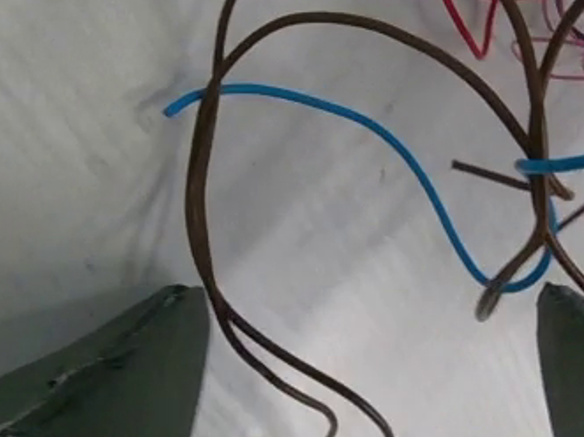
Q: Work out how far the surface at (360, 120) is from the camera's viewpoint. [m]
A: about 0.172 meters
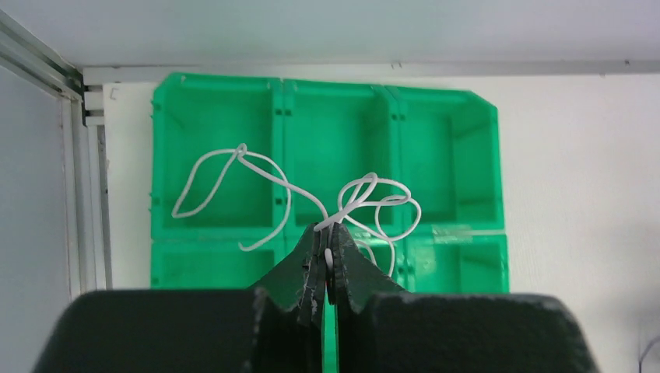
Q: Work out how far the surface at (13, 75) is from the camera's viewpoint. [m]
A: about 0.332 meters
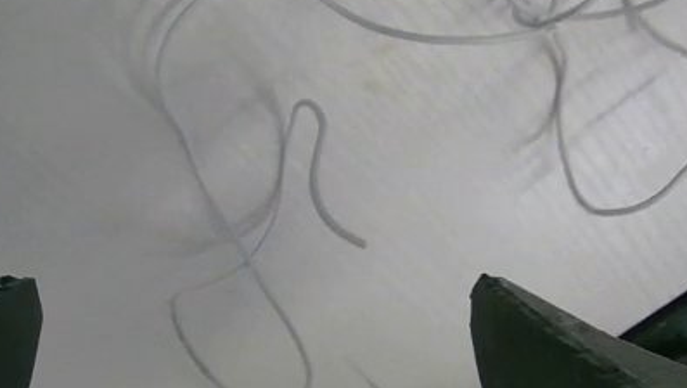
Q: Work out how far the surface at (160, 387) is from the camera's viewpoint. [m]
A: about 0.264 meters
